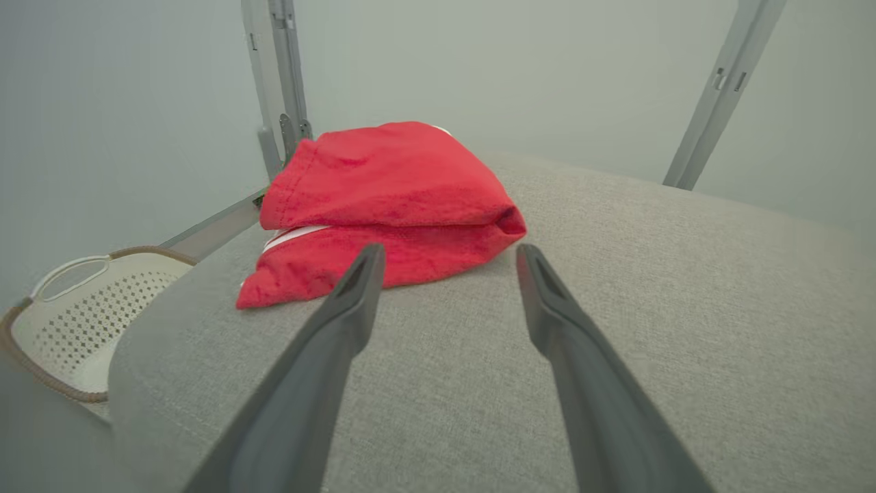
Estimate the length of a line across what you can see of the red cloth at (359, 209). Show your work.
True size ≈ 18.7 cm
Edge pixels: (261, 224), (503, 188)
Apparent size = √((503 - 261)² + (224 - 188)²) = 245 px
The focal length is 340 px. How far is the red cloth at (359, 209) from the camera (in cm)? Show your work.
Distance = focal length · true size / apparent size = 340 · 18.7 / 245 = 26.0 cm
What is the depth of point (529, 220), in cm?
33.8
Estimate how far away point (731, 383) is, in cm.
20.3
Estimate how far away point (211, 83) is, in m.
0.72
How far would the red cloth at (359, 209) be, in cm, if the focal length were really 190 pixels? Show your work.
Distance = focal length · true size / apparent size = 190 · 18.7 / 245 = 14.5 cm
